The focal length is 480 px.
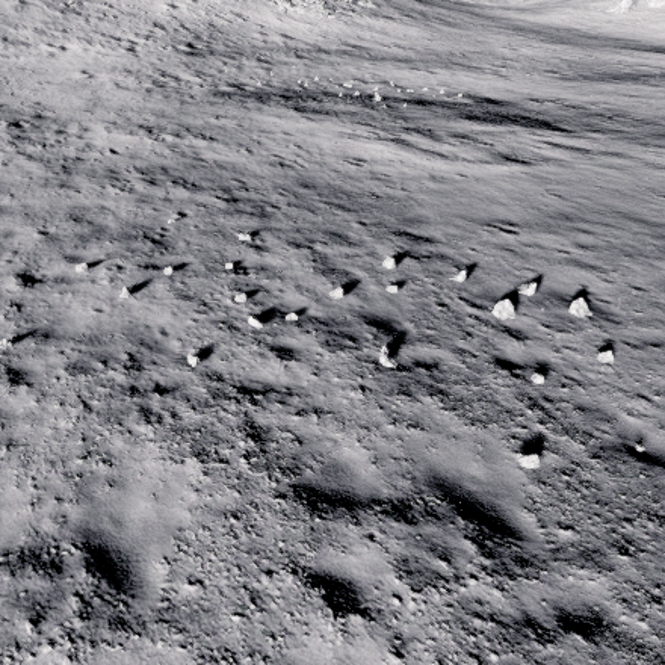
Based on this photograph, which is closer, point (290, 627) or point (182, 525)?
point (290, 627)

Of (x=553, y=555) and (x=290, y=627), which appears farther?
(x=553, y=555)

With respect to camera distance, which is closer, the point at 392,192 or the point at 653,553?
the point at 653,553

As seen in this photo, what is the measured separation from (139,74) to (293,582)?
33.7 meters

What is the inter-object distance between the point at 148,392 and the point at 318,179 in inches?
418

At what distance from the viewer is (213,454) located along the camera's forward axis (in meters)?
6.08

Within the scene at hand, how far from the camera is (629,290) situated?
34.0ft

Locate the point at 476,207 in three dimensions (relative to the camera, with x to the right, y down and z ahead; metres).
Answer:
(3.96, -3.41, 14.13)

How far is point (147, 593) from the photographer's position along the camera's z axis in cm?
451

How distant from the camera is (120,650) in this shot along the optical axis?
4058 millimetres

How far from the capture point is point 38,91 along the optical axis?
2551 centimetres

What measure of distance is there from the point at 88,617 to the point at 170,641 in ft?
2.82

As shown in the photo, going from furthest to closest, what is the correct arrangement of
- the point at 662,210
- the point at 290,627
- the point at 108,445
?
the point at 662,210 > the point at 108,445 > the point at 290,627

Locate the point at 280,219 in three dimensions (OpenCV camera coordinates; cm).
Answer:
(-140, -288, 1279)

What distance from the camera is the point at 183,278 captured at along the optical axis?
9967 mm

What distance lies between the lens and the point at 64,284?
9.57 meters

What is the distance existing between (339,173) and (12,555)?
46.8 feet

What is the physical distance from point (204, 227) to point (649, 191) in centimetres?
1344

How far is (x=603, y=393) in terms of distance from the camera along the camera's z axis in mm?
7532

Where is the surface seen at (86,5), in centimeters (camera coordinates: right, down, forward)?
(-2142, -2815, 4298)

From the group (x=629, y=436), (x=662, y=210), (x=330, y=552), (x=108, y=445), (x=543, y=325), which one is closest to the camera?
(x=330, y=552)

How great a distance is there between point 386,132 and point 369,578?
19.9 m

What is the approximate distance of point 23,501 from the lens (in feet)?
17.4
